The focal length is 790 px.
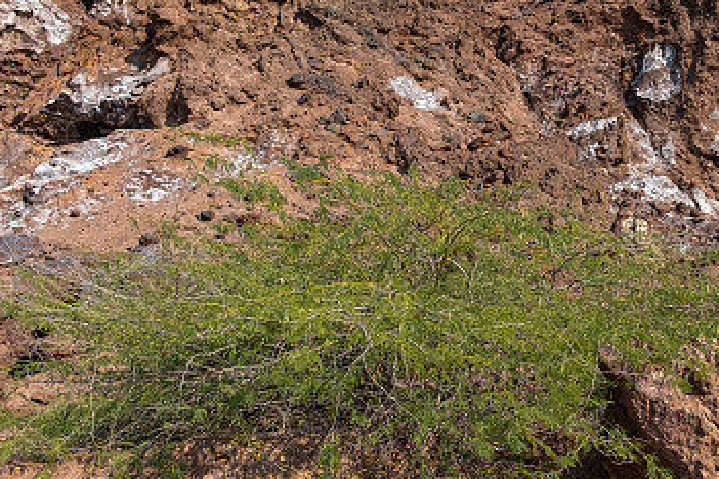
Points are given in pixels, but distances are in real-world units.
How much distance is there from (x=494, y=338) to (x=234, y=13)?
8.63 metres

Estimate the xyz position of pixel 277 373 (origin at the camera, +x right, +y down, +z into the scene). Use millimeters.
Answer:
(-377, 666, 4150)

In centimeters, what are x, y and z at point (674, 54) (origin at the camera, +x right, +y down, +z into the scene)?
(494, -293, 1158)

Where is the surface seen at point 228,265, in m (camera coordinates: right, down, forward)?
(-0.78, 0.15, 5.24)

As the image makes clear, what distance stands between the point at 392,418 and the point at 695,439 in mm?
1608

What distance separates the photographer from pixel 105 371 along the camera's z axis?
4999 millimetres

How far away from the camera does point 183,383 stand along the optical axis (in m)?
4.26

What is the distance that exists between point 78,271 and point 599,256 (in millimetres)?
3915

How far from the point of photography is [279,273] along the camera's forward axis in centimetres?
490

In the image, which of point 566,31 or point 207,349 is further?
point 566,31

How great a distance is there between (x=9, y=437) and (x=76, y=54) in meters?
7.93

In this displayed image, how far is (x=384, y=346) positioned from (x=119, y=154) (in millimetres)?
6476

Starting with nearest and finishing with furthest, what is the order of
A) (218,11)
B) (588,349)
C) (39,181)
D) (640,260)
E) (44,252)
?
(588,349) < (640,260) < (44,252) < (39,181) < (218,11)

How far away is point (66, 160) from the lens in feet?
32.6

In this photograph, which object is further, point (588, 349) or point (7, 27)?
point (7, 27)

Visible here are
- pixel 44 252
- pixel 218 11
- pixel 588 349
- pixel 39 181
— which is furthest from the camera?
pixel 218 11

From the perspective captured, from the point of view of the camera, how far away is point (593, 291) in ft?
16.6

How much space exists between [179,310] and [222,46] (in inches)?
279

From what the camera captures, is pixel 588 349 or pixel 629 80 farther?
pixel 629 80

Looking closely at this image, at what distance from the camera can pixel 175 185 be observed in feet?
29.7

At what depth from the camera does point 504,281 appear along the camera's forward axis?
4739 millimetres

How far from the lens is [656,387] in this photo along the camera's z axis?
4.05m

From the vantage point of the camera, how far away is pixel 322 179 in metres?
6.90
